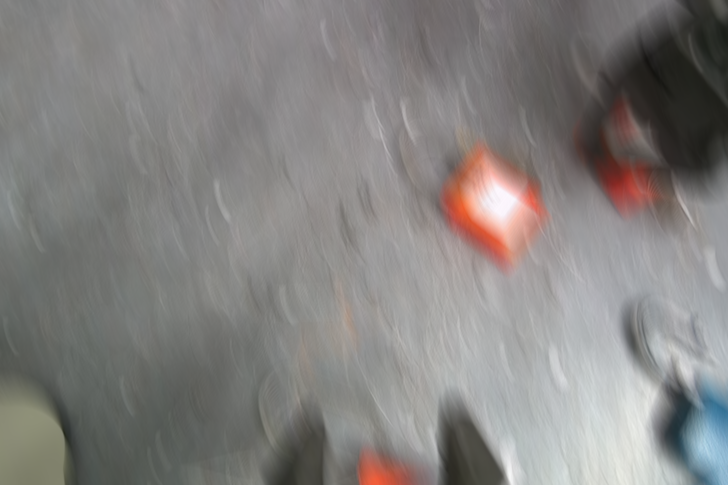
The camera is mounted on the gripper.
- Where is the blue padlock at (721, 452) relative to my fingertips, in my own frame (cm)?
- right: 16 cm; down: 9 cm; forward: 6 cm
